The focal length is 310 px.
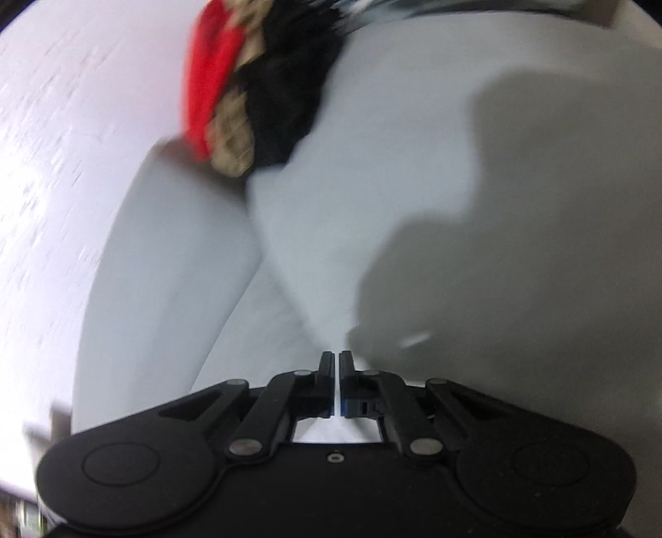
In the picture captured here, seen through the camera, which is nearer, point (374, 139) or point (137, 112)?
point (374, 139)

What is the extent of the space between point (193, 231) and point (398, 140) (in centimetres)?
37.8

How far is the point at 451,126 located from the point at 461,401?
0.490ft

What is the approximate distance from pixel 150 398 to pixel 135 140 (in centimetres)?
53.3

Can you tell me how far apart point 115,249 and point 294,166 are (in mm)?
380

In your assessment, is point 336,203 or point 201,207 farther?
point 201,207

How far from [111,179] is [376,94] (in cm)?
53.1

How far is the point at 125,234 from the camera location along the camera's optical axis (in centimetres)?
44.0

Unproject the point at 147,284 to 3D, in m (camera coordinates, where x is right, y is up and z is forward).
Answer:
(-0.341, 0.011, 0.470)

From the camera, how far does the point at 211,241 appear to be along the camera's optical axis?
17.92 inches

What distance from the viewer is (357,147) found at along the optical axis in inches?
8.86

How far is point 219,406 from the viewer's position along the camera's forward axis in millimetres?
75

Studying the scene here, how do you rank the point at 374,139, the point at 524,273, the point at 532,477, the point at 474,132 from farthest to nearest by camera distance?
1. the point at 374,139
2. the point at 474,132
3. the point at 524,273
4. the point at 532,477

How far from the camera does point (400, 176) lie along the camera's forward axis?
0.606 ft

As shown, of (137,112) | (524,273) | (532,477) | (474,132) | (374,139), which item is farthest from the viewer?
(137,112)

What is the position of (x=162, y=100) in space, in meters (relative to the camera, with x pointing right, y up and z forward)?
(-0.320, 0.342, 0.413)

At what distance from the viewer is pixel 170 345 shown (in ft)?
1.693

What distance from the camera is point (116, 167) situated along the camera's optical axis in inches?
17.43

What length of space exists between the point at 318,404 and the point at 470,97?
0.588 ft

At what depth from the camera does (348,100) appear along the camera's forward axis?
24.3 centimetres

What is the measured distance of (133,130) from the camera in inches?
16.56

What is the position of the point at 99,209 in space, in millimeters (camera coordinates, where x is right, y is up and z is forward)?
(-483, 163, 468)

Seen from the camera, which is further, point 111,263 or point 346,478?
point 111,263
